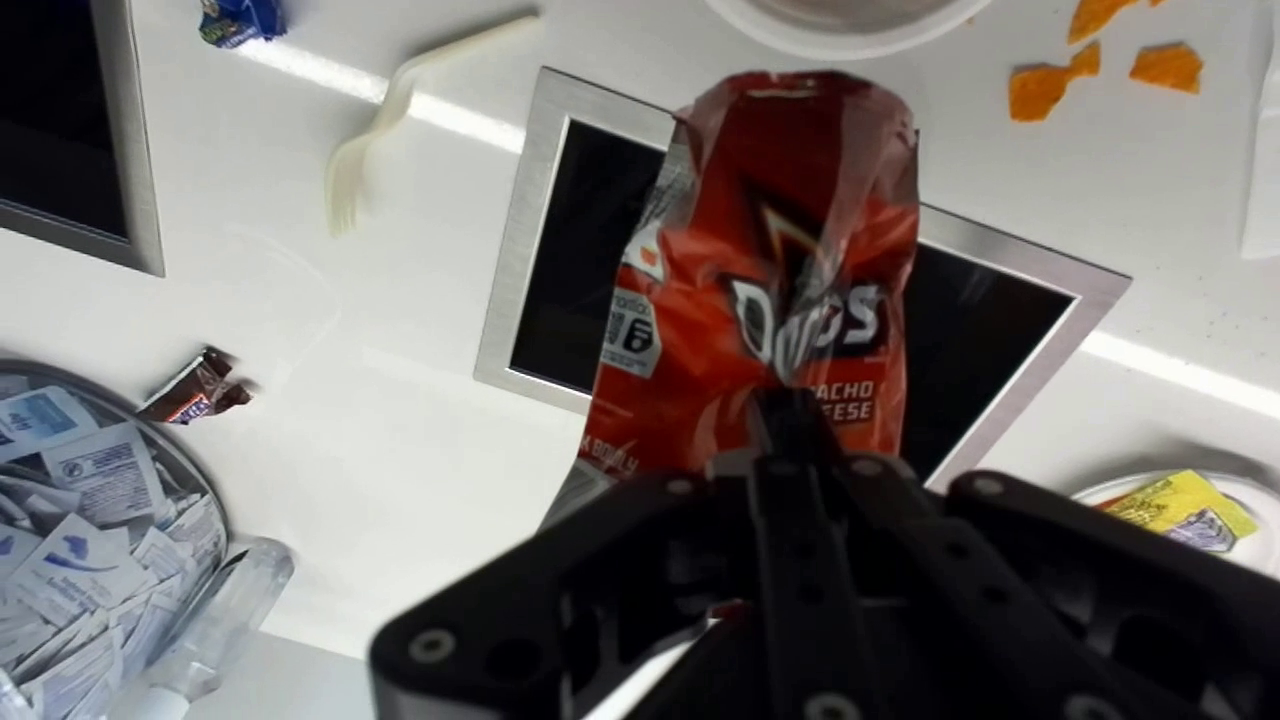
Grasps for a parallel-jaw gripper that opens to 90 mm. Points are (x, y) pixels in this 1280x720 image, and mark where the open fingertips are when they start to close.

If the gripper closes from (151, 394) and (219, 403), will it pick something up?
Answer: No

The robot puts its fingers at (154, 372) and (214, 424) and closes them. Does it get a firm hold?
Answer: Yes

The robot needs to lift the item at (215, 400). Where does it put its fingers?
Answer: [[157, 370], [215, 422]]

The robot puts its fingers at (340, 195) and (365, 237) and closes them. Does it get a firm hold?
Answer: No

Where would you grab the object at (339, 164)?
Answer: [[318, 122], [407, 168]]

